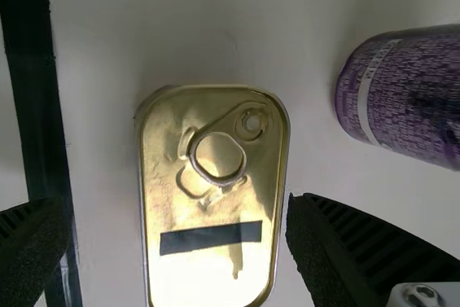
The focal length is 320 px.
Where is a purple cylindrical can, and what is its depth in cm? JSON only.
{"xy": [406, 95], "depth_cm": 12.4}
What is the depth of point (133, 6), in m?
0.136
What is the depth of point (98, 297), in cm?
18.1
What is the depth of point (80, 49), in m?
0.137
